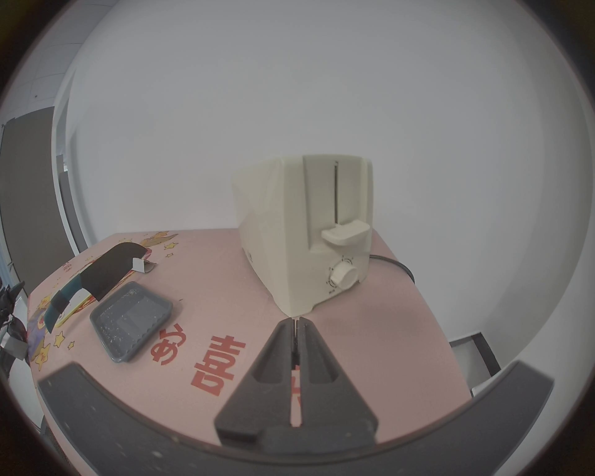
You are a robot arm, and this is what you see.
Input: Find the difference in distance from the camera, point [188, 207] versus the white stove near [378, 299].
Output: No white stove visible
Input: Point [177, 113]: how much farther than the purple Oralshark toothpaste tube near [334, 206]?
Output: No purple Oralshark toothpaste tube visible
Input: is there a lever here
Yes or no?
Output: Yes
